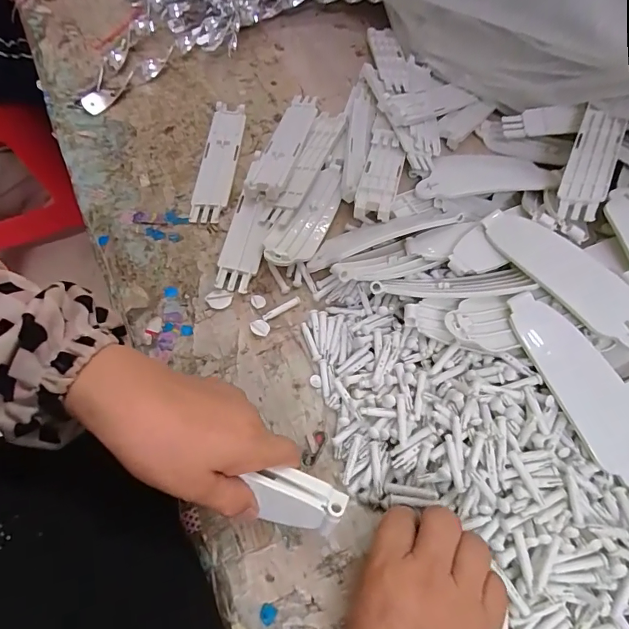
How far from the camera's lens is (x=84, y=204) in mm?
460

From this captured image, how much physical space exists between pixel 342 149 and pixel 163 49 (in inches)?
12.86

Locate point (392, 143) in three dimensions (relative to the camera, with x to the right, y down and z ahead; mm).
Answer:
(91, -199, 499)

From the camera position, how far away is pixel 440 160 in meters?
0.494

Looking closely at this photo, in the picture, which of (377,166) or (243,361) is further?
(377,166)

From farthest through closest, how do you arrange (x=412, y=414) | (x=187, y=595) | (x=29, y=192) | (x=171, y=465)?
1. (x=29, y=192)
2. (x=187, y=595)
3. (x=412, y=414)
4. (x=171, y=465)

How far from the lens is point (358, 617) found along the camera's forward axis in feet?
0.764

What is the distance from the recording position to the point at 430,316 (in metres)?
0.361

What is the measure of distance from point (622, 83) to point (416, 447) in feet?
1.385

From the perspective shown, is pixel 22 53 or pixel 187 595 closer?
pixel 187 595

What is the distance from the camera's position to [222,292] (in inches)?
15.82

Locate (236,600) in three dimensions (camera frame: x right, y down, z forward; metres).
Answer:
(-0.053, 0.194, 0.287)

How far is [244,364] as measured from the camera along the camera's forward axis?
1.230 ft

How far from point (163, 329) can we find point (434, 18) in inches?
22.49

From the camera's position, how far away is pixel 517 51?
1.577 feet

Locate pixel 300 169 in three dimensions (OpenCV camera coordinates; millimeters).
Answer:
(-16, -162, 477)

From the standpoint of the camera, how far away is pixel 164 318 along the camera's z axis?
0.391m

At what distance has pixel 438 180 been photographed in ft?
1.521

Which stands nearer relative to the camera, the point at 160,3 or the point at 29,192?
the point at 160,3

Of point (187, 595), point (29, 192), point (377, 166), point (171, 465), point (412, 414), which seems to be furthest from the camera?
point (29, 192)

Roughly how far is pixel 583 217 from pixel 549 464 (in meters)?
0.234

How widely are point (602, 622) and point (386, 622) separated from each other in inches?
6.67

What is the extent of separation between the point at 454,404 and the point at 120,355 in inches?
9.29
